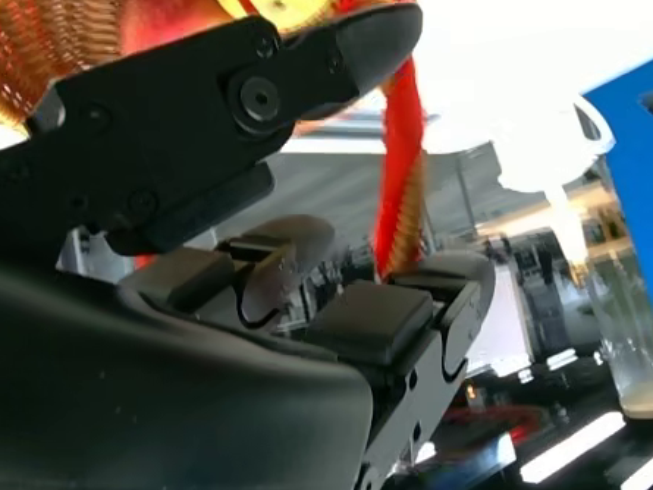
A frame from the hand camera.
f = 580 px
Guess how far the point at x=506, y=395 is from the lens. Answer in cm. 496.2 centimeters
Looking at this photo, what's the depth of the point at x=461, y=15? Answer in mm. 402 millimeters
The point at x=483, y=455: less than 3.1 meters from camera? No
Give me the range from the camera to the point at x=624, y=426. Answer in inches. 159.6 inches
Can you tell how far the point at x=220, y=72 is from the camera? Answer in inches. 3.3 inches
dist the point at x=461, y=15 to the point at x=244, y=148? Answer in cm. 36.6 centimeters
